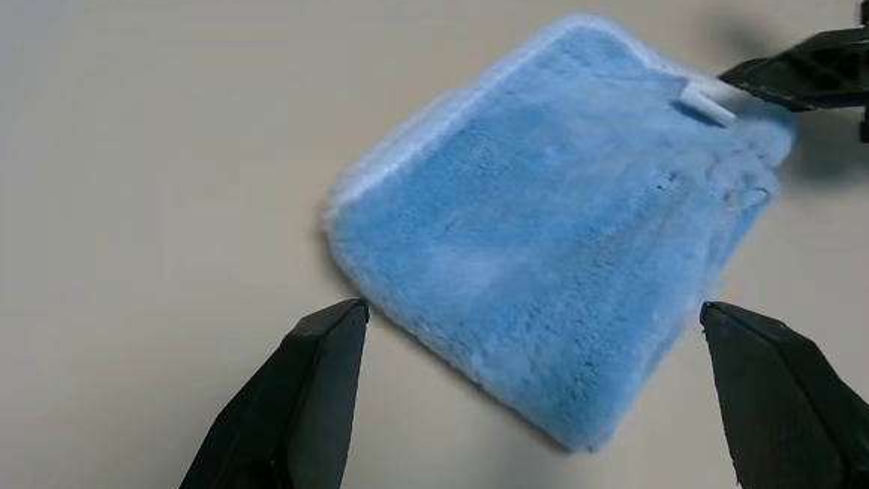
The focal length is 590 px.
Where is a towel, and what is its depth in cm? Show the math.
Pixel: (544, 225)
Opposite edges: (426, 109), (702, 297)
Size in pixels = sqrt((702 - 426)**2 + (297 - 109)**2) = 334 px
True size ~ 12.1 cm
Distance from the camera = focal length * true size / size in pixels = 590 * 12.1 / 334 = 21.4 cm
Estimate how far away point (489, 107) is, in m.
0.229
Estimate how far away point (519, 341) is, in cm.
18.2
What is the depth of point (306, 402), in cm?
8.5
